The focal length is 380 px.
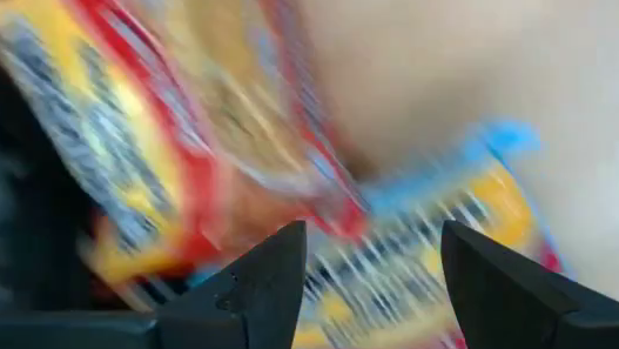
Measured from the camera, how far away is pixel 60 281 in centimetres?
14.2

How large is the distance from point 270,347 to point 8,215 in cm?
12.3

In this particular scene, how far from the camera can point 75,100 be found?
0.138 meters

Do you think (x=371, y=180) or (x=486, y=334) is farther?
(x=371, y=180)

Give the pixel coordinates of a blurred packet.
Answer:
(398, 270)

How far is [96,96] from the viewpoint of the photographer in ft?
0.447

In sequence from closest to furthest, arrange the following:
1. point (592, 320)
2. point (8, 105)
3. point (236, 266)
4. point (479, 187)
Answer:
point (592, 320) < point (236, 266) < point (479, 187) < point (8, 105)

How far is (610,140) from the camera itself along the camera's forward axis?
139 mm

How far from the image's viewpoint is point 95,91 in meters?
0.136

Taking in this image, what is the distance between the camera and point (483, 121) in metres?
0.147

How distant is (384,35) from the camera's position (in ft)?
0.470

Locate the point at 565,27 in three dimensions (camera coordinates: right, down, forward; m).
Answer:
(0.091, -0.052, 0.128)

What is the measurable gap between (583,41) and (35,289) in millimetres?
211

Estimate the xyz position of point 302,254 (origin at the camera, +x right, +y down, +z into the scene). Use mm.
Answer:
(-2, 20, 94)

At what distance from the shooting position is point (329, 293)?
0.448ft

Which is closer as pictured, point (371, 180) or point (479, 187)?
point (479, 187)

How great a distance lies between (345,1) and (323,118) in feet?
0.153

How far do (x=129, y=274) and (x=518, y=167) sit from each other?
16.2 cm
